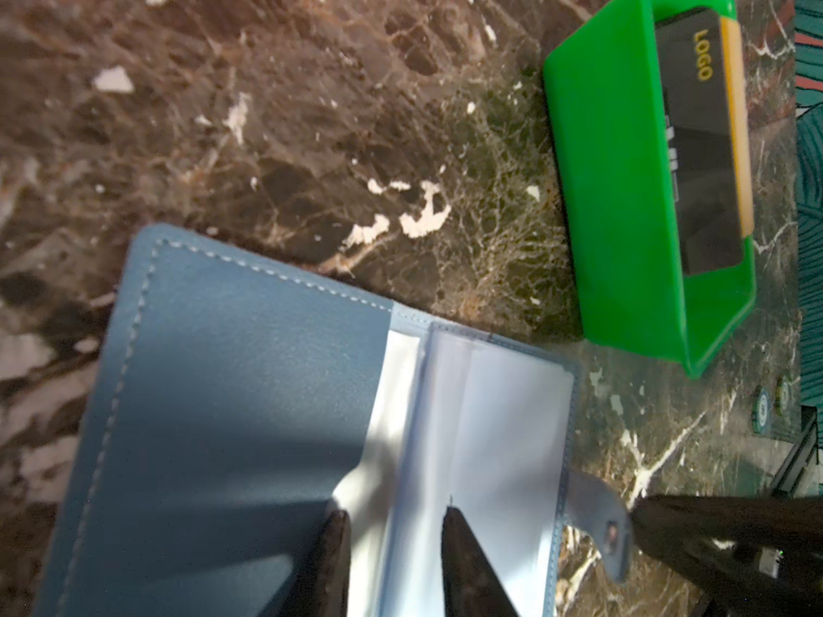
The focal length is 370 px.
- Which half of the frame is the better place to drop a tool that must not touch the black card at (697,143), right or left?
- left
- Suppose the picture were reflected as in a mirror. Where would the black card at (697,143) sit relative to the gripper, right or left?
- left
